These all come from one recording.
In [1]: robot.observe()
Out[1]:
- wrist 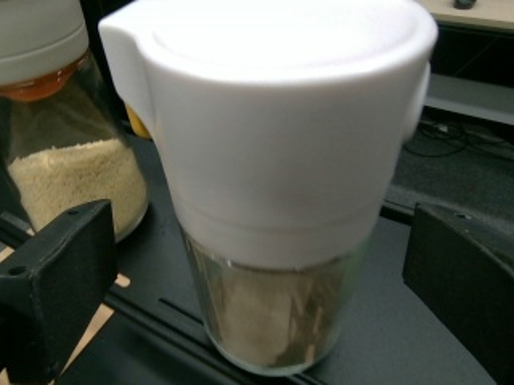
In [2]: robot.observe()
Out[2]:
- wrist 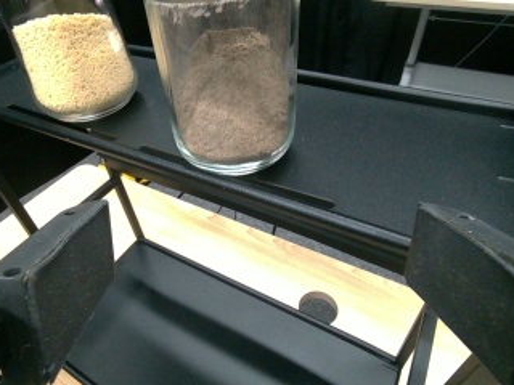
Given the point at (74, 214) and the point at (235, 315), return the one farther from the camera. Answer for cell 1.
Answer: point at (235, 315)
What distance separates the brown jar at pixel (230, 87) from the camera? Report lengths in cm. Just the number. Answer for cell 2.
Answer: 13.0
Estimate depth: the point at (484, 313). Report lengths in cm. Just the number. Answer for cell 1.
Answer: 7.5
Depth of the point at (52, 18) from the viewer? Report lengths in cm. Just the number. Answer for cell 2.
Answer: 16.9
